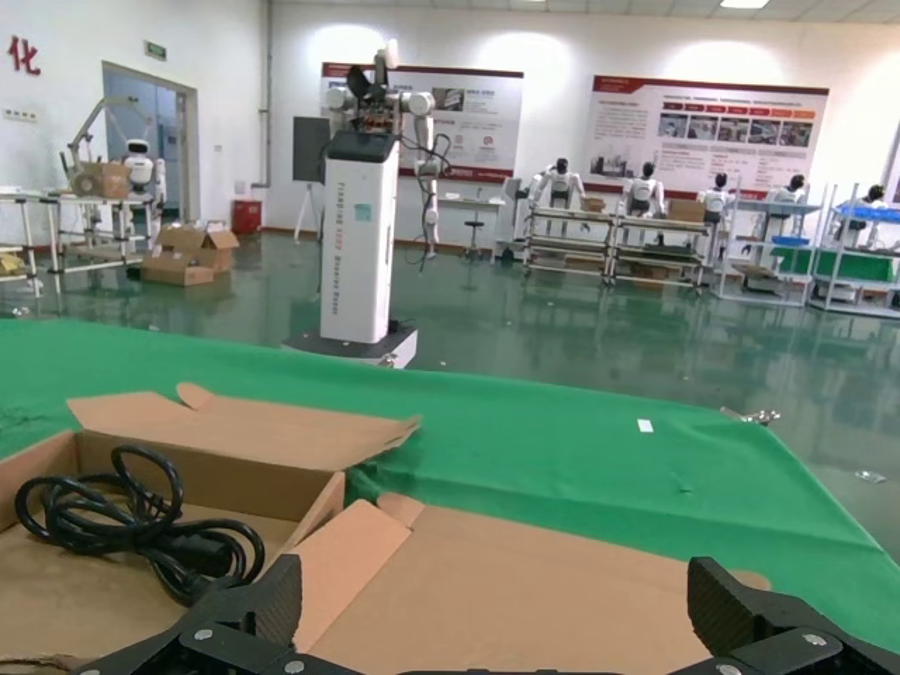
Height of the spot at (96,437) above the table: 1.9 inches
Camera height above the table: 11.2 inches
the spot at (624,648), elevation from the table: 0.7 inches
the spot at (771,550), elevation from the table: 0.0 inches
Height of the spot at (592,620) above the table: 0.6 inches
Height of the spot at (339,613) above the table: 1.2 inches
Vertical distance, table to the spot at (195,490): 0.6 inches
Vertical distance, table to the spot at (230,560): 1.1 inches
